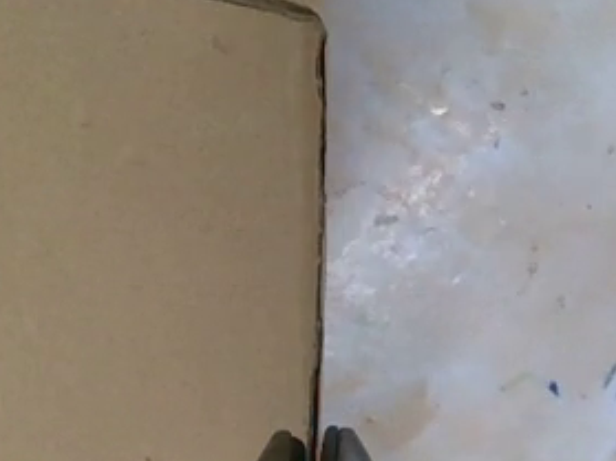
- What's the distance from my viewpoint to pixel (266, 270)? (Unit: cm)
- Roughly 19 centimetres.
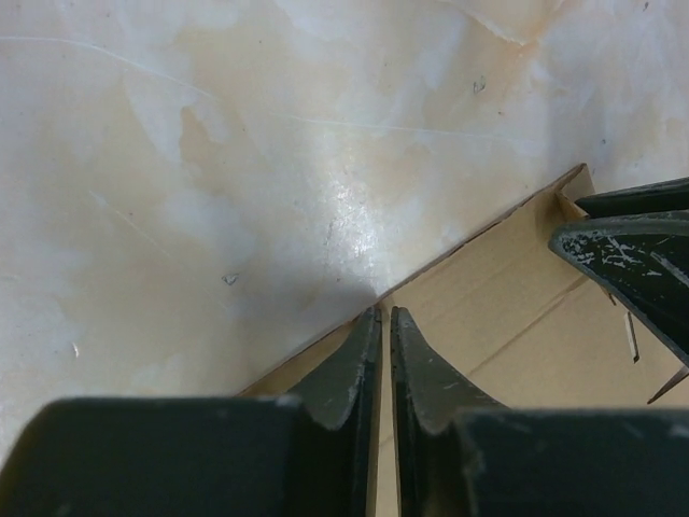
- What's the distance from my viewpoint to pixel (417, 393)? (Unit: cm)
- Roughly 8 centimetres.
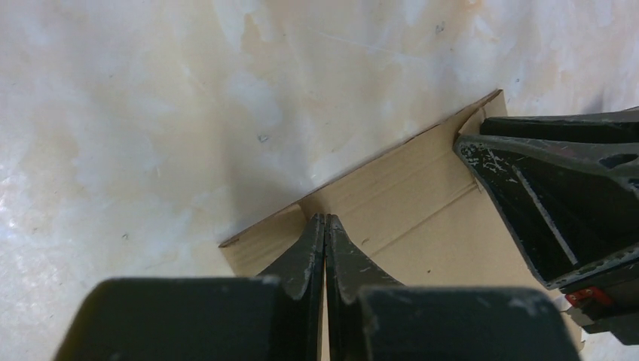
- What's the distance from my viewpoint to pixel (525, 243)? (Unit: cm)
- Roughly 15 centimetres.
